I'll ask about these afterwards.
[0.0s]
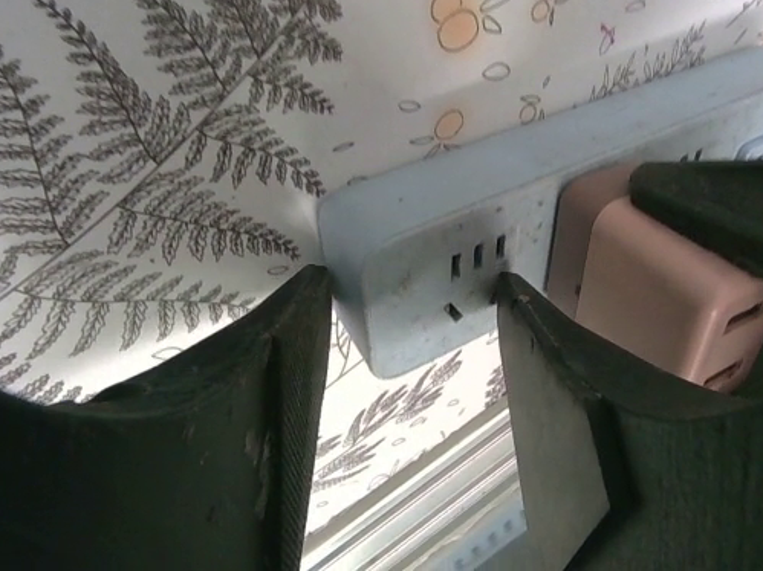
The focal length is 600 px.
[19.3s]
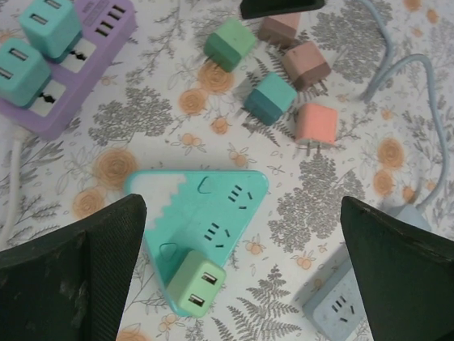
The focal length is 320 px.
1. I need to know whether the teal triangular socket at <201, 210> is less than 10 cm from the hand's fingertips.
Nope.
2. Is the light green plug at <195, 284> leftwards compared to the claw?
Yep.
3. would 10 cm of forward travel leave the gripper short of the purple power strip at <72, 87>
Yep.
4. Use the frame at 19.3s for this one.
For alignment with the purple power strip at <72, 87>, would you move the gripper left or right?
left
